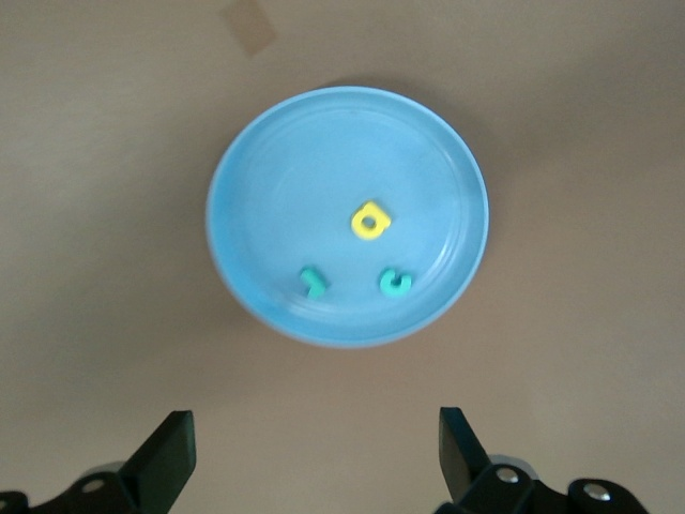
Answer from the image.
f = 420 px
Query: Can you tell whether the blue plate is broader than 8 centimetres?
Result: Yes
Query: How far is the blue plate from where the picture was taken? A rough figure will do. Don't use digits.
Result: Thirty centimetres
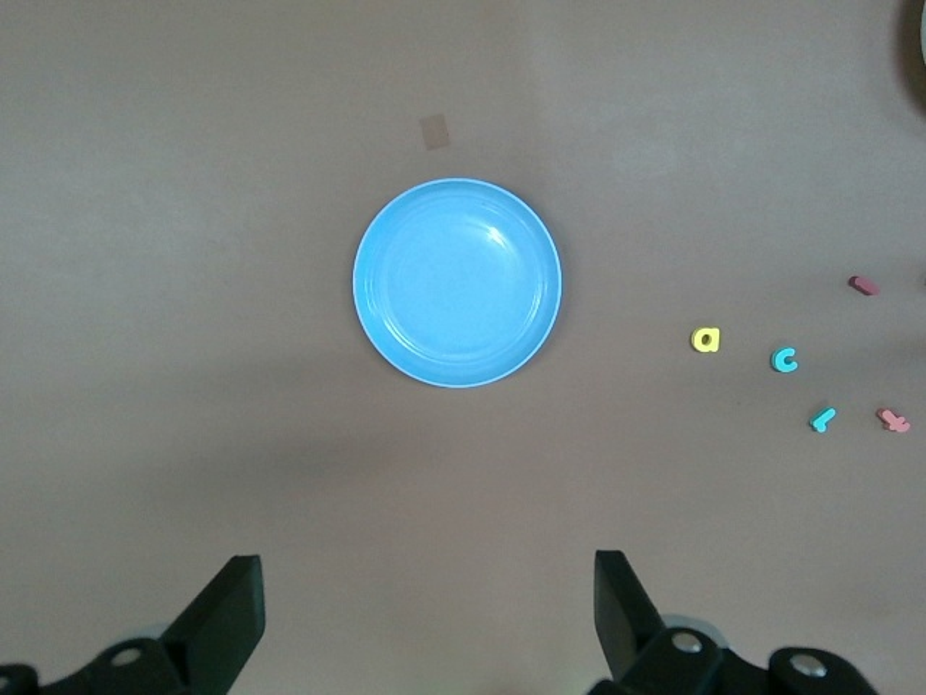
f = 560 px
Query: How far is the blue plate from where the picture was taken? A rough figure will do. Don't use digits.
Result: Fifty-five centimetres
